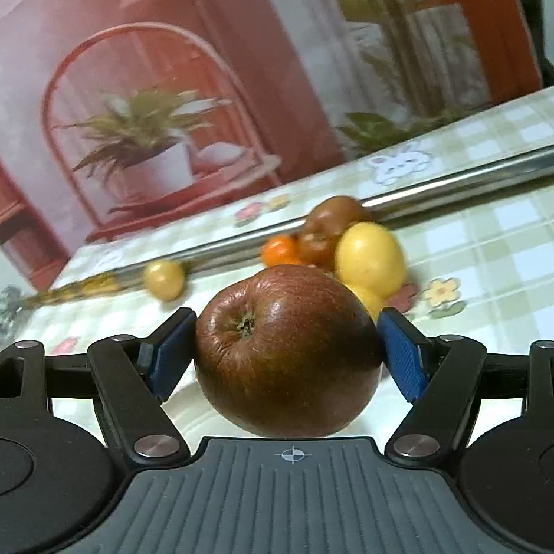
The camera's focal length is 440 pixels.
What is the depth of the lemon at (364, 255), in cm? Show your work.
Physical size ≈ 5.6 cm
Edges: (337, 245), (405, 272)
Apparent size = √((405 - 337)² + (272 - 245)²) = 73 px
Distance = focal length · physical size / apparent size = 440 · 5.6 / 73 = 33.8 cm
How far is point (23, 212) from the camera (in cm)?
88.9
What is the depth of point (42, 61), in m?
0.703
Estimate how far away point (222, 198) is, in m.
0.851
